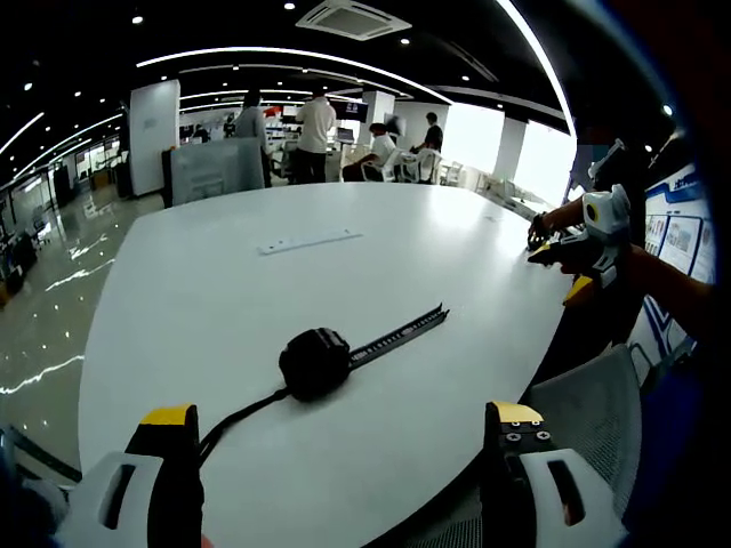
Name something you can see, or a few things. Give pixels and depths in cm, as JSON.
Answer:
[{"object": "case", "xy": [315, 361], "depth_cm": 26.2}]

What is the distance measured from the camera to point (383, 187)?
1.11m

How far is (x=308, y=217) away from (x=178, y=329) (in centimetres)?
50.4

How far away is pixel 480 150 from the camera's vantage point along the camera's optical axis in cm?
401.7

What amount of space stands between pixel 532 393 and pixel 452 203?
98.5 cm

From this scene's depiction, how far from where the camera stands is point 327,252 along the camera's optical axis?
1.818 ft

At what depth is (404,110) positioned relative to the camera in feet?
16.47

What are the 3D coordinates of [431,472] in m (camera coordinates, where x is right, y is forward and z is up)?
(0.091, 0.211, -0.213)

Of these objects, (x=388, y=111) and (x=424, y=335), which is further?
(x=388, y=111)

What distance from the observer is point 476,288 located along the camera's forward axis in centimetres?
51.1

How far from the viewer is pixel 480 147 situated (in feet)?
13.11

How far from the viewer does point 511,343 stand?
1.248ft

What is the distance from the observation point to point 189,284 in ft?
1.36

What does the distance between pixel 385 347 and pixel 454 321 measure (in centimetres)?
15.6

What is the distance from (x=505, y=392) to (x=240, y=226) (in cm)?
73.9

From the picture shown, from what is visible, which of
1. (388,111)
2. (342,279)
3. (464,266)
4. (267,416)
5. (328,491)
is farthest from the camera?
(388,111)

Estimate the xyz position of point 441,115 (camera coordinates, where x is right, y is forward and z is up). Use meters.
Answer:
(2.086, 4.382, 4.068)

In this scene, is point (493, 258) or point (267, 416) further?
point (493, 258)
